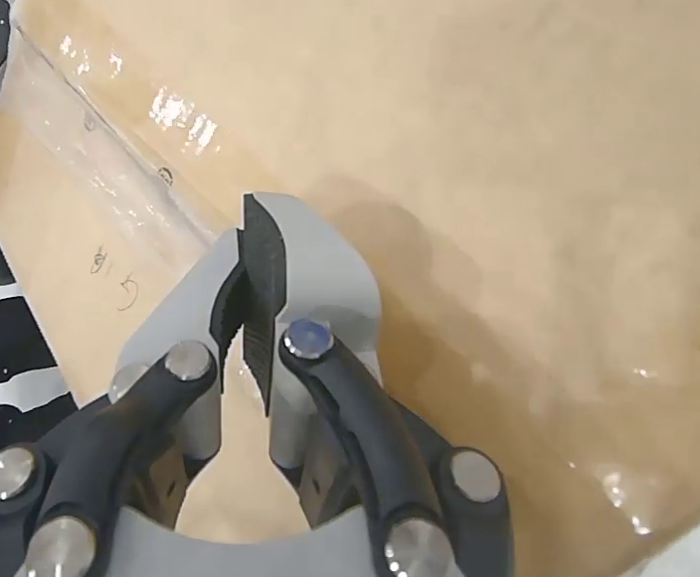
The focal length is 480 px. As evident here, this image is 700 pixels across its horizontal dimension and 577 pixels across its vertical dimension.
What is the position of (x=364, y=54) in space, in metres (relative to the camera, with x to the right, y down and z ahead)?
(0.004, -0.063, 0.128)

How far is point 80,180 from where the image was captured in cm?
19.9

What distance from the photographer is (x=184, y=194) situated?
164 mm

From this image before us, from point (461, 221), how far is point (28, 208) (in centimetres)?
22.0

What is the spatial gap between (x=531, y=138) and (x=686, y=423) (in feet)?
0.202

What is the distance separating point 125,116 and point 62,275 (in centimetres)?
8.5

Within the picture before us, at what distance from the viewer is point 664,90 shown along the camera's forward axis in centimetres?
9.7

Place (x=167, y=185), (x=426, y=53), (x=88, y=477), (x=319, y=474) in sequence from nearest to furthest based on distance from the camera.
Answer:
1. (x=88, y=477)
2. (x=319, y=474)
3. (x=426, y=53)
4. (x=167, y=185)

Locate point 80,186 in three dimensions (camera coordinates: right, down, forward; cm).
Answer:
(-12.3, -4.3, 19.9)

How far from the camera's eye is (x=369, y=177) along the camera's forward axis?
13.1 centimetres

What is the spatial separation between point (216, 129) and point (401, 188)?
0.071m

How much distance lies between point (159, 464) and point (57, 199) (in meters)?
0.189

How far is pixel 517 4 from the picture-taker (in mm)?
107

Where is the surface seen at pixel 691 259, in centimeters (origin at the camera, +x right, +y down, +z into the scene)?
(6.2, -0.5, 9.9)

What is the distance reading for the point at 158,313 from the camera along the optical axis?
9.4 centimetres

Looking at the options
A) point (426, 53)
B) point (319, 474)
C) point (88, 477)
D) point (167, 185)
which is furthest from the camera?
point (167, 185)

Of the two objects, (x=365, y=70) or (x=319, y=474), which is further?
(x=365, y=70)

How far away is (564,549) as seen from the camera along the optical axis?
0.109 meters

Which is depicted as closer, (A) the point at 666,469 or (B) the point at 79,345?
(A) the point at 666,469

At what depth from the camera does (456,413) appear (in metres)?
0.118

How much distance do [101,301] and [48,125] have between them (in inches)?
3.79

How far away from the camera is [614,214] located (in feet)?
0.342

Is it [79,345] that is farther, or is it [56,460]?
[79,345]
